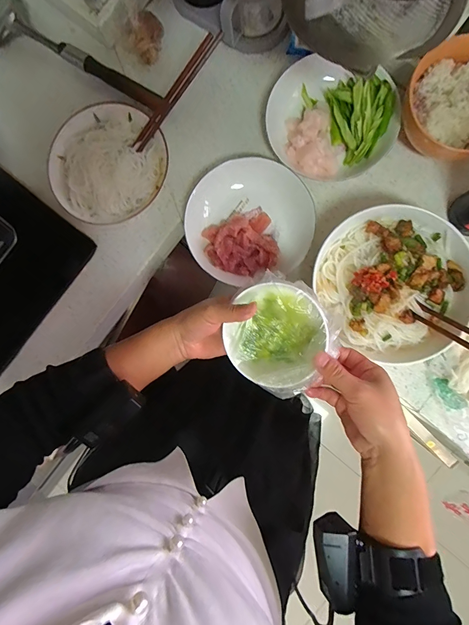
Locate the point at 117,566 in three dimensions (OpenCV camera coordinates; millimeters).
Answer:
(-67, 146, 192)

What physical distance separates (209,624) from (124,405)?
184 mm

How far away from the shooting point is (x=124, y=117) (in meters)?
0.489

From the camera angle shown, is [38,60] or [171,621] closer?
[171,621]

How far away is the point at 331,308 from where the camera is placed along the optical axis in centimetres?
44.8

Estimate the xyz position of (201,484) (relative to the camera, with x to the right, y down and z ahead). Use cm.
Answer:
(-3.4, 17.8, 34.6)

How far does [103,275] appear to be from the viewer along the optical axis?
532mm

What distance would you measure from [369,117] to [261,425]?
1.579ft

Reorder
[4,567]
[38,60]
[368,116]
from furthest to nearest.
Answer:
[38,60]
[368,116]
[4,567]

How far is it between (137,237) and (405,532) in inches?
19.50

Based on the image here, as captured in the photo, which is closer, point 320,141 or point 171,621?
point 171,621

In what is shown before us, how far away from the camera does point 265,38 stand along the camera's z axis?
505mm

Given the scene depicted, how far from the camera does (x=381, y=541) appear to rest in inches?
11.31

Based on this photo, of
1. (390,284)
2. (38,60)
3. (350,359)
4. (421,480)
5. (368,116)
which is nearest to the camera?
(421,480)

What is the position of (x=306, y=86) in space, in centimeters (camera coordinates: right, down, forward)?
(10.5, -33.1, 49.1)

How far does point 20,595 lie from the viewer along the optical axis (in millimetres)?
162

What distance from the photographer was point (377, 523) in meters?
0.293

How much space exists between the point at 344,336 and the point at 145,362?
25.7cm

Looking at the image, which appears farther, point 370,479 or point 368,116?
point 368,116

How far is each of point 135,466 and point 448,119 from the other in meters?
0.547

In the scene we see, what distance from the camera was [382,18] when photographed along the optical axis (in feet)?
0.712

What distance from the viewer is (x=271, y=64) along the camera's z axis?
512mm

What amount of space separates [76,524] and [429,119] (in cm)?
55.5
